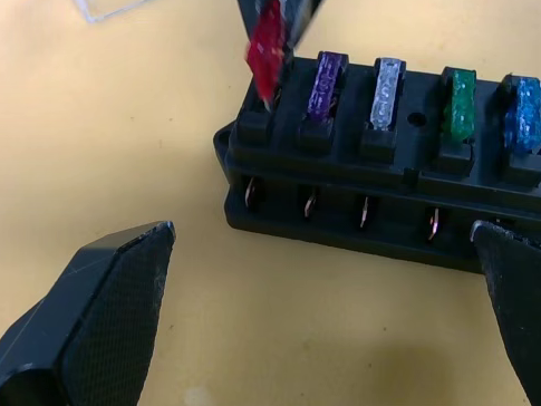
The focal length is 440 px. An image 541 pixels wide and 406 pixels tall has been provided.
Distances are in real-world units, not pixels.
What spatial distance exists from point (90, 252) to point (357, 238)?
0.067 meters

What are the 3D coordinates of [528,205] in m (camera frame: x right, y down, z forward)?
(0.060, 0.001, 0.099)

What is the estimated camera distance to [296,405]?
0.346ft

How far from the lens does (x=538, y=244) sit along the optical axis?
0.077m

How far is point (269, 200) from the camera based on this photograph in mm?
122

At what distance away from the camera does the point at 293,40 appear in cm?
9.8

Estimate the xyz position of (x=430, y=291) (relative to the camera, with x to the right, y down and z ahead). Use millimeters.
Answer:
(43, 24, 117)

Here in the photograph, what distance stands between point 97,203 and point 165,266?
5.5cm

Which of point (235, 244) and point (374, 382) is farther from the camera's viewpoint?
point (235, 244)

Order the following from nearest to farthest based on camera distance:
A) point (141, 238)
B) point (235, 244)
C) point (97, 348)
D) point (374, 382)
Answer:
point (97, 348) → point (141, 238) → point (374, 382) → point (235, 244)

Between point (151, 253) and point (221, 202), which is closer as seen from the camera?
point (151, 253)

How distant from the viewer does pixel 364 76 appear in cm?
11.7

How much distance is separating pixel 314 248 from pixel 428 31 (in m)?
0.100

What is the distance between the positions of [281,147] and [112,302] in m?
0.056

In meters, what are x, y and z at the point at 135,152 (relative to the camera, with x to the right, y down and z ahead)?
(-0.045, -0.017, 0.149)

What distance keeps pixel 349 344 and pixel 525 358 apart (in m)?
0.044

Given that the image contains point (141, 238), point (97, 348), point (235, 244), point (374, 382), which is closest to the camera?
point (97, 348)

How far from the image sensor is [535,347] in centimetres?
7.5

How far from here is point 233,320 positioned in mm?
118

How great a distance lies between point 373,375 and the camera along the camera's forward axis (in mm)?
107

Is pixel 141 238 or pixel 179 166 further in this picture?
pixel 179 166

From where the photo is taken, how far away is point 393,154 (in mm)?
101

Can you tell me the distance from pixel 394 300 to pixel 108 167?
9.9 cm
